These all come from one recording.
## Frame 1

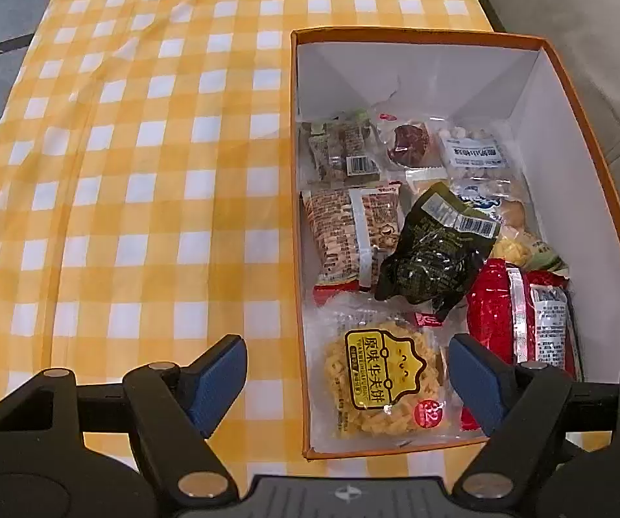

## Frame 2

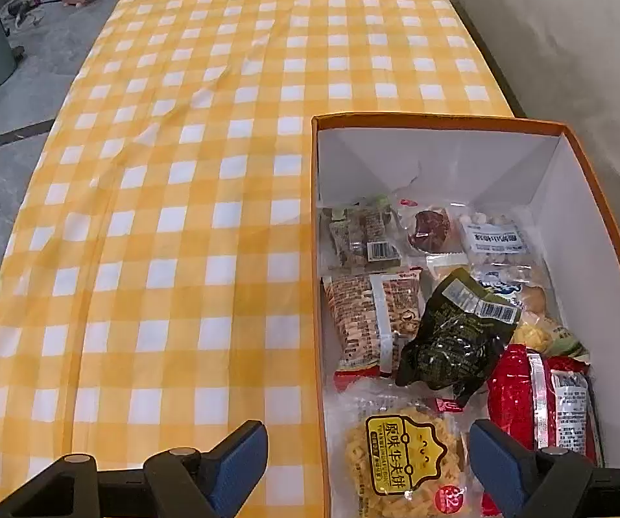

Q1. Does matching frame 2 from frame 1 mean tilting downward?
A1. no

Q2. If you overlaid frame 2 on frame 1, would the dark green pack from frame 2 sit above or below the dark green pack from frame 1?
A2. below

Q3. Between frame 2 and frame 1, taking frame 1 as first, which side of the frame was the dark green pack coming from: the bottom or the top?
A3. the top

